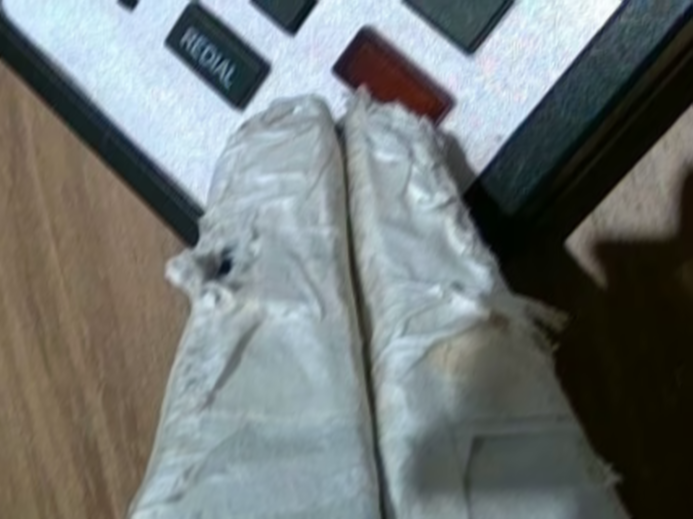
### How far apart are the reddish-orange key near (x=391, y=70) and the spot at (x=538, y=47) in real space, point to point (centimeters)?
1.9

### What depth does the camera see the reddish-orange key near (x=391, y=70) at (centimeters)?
13.6

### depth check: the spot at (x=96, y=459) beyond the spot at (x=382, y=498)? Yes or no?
yes

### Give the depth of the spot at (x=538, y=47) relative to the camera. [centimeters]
13.0

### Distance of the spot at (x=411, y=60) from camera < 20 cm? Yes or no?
yes

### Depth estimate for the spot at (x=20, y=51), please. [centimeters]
15.8

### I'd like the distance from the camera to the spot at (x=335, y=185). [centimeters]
11.1

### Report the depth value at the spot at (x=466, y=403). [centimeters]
8.9

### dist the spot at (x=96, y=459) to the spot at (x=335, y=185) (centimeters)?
10.1

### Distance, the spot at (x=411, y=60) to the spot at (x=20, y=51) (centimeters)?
6.4

